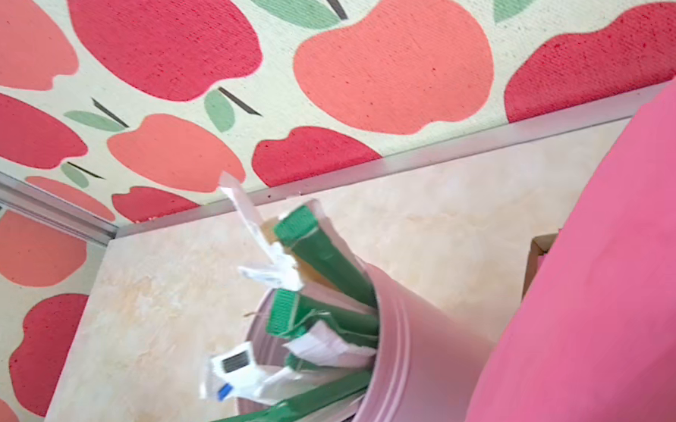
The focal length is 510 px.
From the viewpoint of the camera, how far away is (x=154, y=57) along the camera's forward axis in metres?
0.528

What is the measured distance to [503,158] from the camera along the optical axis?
0.414m

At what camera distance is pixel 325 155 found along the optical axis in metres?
0.581

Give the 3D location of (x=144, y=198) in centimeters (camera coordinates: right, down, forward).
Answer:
(-27.0, -1.1, 80.7)

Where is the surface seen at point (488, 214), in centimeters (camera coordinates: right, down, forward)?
(12.3, 0.3, 39.9)

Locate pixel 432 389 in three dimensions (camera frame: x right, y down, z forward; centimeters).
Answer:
(4.8, 8.2, 24.0)

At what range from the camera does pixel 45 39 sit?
55.5cm

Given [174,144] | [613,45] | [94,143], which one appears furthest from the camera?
[94,143]

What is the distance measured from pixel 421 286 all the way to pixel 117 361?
1.553ft

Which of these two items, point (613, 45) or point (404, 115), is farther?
point (404, 115)

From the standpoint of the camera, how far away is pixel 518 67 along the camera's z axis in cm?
40.5

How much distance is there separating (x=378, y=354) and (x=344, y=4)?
280 millimetres

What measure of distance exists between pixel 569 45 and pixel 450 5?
0.092 meters

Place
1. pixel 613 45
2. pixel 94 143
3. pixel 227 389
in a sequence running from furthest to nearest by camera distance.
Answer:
1. pixel 94 143
2. pixel 613 45
3. pixel 227 389

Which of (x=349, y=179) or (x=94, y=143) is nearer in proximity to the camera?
(x=349, y=179)

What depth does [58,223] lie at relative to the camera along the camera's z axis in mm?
904

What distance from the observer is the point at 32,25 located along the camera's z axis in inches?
21.23

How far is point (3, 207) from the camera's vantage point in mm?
877

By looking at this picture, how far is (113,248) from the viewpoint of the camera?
864mm

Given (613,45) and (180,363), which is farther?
(180,363)

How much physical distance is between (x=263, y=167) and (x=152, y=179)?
19.1 cm

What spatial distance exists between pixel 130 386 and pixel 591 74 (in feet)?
1.984

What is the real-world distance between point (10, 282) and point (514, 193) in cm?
79.3
